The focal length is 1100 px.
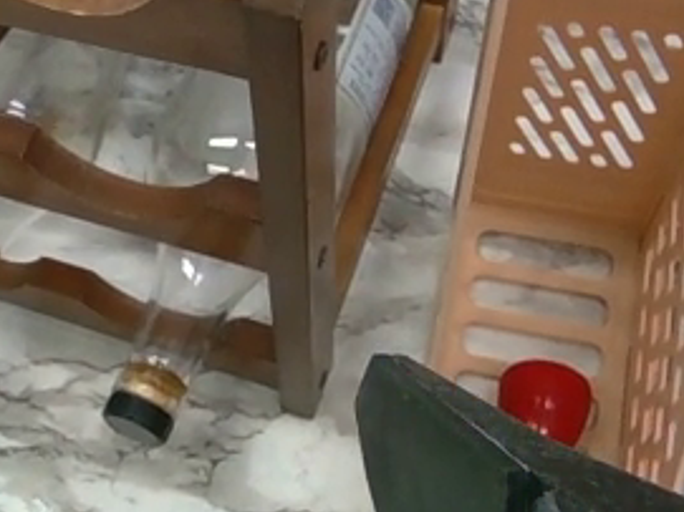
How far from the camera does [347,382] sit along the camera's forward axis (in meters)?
0.498

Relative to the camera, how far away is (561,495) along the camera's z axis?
3.95 inches

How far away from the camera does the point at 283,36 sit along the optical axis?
26.7 centimetres

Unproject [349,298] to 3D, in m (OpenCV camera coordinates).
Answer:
(0.001, 0.020, 0.520)

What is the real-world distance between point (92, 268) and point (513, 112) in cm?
20.3

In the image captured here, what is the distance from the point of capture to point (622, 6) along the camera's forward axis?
409 mm

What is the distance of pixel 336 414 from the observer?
0.492 meters

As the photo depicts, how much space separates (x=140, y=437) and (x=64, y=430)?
0.209 ft

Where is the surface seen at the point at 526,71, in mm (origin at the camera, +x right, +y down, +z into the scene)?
(68, -71, 448)

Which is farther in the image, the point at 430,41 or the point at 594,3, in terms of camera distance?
the point at 430,41

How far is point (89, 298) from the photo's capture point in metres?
0.480

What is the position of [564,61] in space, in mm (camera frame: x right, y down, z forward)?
(80, -73, 440)

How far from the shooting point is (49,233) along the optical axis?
0.524m

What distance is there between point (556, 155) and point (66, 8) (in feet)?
0.841

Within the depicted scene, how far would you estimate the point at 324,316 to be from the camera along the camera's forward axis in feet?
1.428

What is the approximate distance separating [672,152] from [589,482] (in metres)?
0.385

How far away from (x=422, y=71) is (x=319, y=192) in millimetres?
211

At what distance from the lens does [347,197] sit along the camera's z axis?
49.5cm

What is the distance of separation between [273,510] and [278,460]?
22 millimetres
